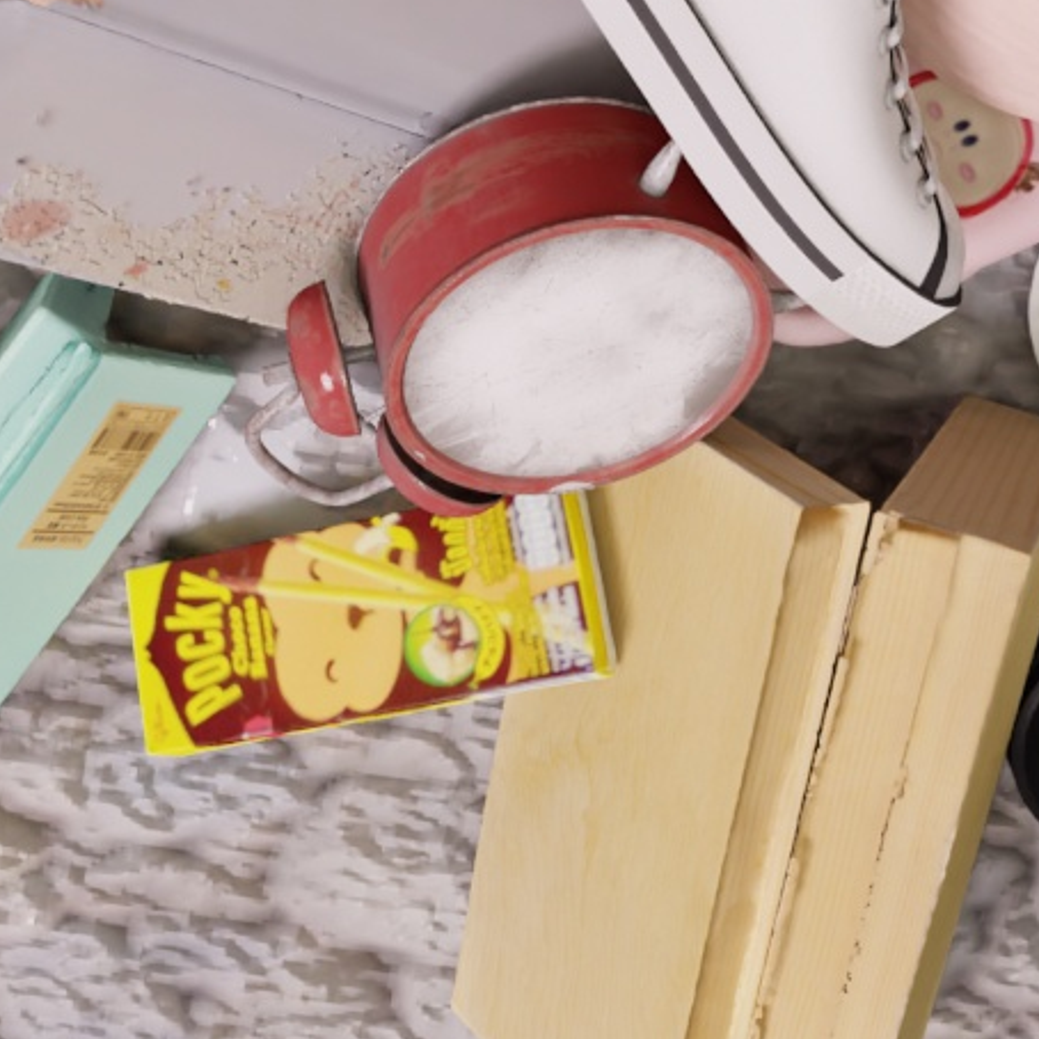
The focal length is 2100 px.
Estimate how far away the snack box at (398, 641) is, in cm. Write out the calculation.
Edges: (135, 663), (602, 576)
True size: about 14.8 cm
Size in the image = sqrt((602 - 135)^2 + (663 - 576)^2) = 475 px
Depth = focal length * true size / size in the image = 2100 * 14.8 / 475 = 65.4 cm
